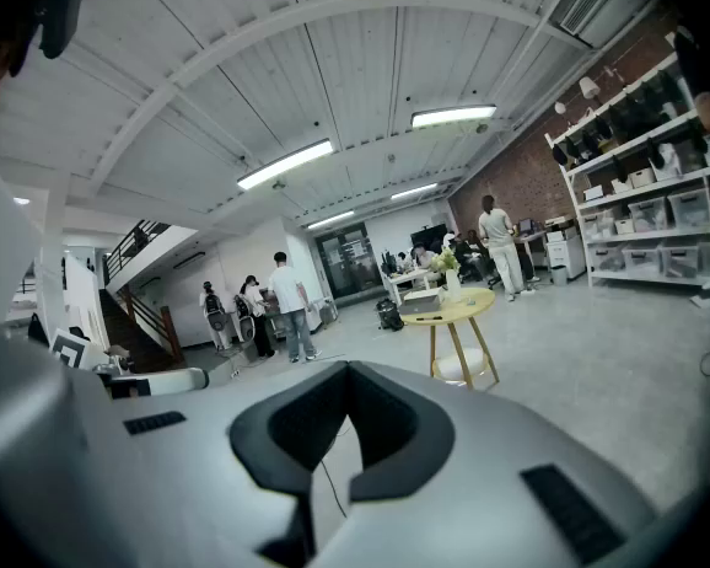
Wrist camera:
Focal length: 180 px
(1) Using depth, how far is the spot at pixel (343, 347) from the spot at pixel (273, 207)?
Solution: The distance is about 3.09 metres.
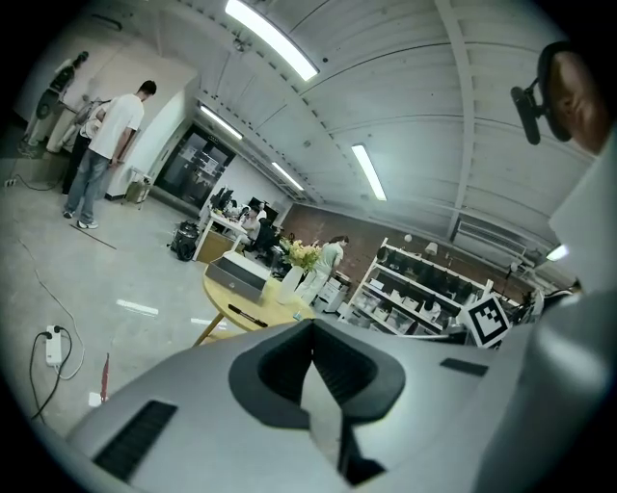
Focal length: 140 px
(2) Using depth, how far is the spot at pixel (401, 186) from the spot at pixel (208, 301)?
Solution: The distance is about 3.42 metres.
